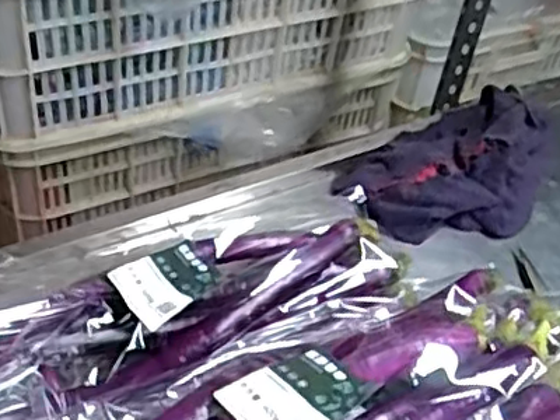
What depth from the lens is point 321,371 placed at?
47.7 cm

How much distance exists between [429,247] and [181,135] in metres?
0.395

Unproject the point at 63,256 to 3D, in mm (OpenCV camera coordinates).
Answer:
(-191, 41, 687)

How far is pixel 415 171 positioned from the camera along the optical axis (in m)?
0.782

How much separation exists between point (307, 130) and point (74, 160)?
1.027ft

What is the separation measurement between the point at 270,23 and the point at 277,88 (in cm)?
9.9

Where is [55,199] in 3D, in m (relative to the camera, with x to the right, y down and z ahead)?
(-0.291, -0.014, 1.007)

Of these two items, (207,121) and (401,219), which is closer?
(401,219)

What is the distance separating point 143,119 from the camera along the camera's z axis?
98.2 centimetres

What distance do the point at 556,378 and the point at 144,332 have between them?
0.298 m

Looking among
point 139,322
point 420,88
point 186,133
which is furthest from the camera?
point 420,88

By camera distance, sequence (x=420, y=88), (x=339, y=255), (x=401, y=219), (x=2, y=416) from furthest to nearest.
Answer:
(x=420, y=88) > (x=401, y=219) > (x=339, y=255) > (x=2, y=416)

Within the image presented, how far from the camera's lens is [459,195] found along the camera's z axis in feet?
2.542

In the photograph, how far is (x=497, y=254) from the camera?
2.500ft

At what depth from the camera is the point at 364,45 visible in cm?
112.4

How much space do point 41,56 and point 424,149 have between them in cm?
43.0

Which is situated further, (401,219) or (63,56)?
(63,56)

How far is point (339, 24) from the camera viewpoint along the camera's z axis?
1065 millimetres

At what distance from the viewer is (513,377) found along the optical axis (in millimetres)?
467

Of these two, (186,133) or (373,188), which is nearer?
(373,188)

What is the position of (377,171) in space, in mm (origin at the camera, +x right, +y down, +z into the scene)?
(96, -38, 776)

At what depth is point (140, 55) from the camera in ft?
3.038

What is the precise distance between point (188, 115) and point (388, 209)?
0.357 metres
